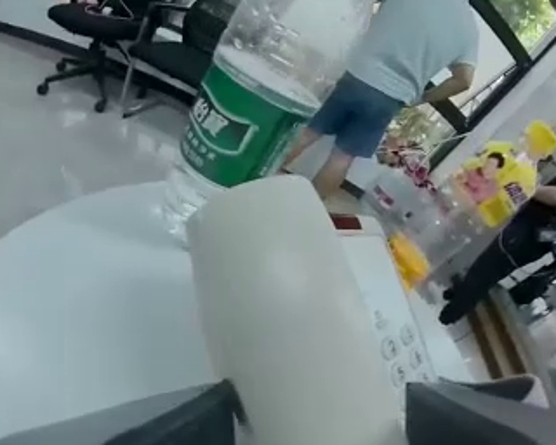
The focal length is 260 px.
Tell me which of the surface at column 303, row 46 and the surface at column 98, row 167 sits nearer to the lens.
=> The surface at column 303, row 46 is closer.
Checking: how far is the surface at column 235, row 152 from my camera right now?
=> It's about 142 mm away.
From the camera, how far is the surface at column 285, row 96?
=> It's roughly 125 mm from the lens.
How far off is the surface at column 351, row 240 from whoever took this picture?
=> Close to 181 mm.
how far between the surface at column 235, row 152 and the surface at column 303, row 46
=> Just about 63 mm.
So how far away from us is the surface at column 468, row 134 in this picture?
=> 2053 mm, roughly.
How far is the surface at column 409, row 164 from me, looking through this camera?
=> Roughly 2101 mm from the viewpoint.
